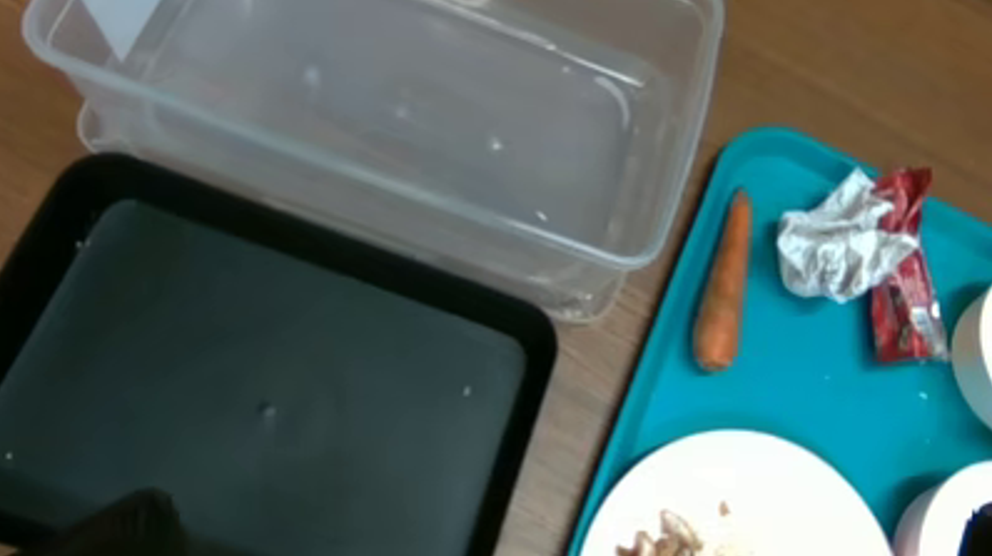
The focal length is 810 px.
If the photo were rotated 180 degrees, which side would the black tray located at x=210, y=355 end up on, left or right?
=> Right.
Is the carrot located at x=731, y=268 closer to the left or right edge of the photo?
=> Right.
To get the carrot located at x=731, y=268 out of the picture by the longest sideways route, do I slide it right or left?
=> Left.
